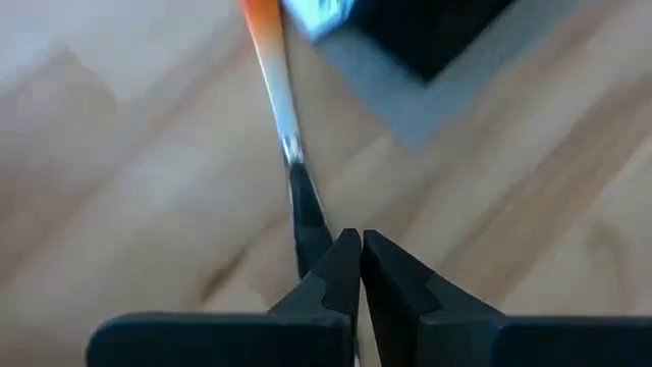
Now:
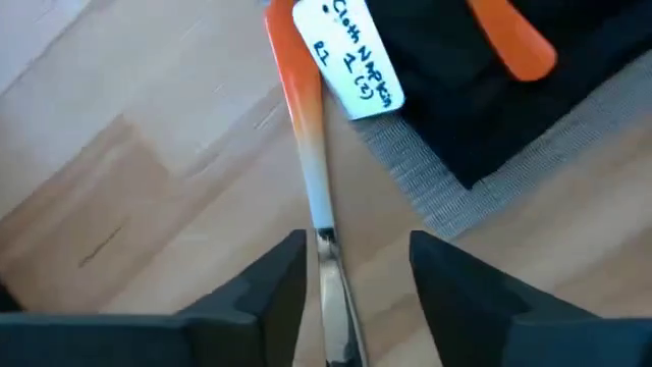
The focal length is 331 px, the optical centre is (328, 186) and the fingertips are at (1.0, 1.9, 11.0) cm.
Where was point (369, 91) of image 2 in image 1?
[326, 2]
